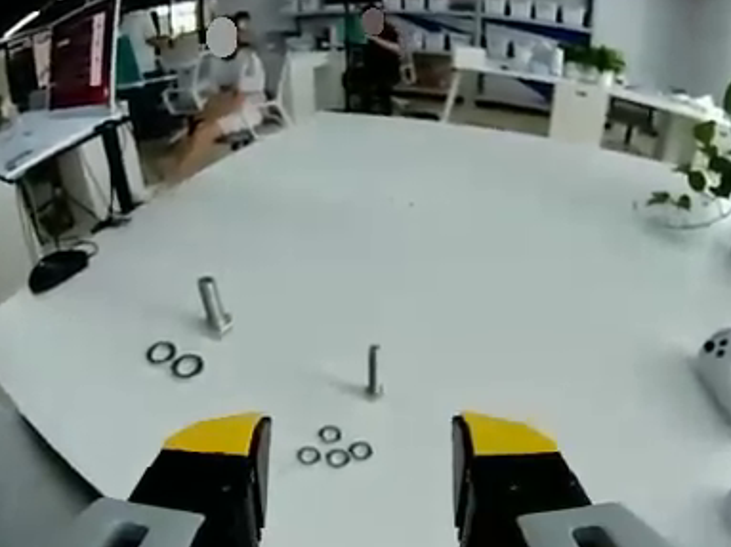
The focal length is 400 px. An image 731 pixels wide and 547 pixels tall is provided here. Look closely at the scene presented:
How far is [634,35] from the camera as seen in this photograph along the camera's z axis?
11.640 feet

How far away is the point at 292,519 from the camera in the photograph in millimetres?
253

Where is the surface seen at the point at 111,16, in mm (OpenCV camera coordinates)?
(-467, -468, 521)

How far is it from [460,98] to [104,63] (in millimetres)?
5048

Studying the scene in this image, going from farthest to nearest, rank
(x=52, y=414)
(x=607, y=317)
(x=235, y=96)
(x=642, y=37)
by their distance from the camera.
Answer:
(x=642, y=37) → (x=235, y=96) → (x=607, y=317) → (x=52, y=414)

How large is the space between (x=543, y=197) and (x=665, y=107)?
265.7 cm

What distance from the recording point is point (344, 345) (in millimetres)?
405

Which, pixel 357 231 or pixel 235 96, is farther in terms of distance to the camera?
pixel 235 96

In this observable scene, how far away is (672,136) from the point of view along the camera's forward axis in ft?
8.451

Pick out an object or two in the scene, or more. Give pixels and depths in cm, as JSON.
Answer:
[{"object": "white table", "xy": [502, 239], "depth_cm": 57.8}, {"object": "thicker metal cylinder", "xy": [212, 303], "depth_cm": 39.3}, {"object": "thin threaded stud", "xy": [373, 368], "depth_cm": 33.1}]

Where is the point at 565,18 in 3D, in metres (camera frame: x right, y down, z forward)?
(2.580, -3.124, 3.858)

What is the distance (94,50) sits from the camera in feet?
1.857

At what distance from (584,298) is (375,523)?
370mm

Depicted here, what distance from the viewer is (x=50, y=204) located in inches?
78.09

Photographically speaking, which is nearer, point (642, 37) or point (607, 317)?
point (607, 317)

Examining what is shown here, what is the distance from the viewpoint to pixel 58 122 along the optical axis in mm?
651

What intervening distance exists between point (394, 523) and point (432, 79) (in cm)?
546.8

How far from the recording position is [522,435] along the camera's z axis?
0.092 metres
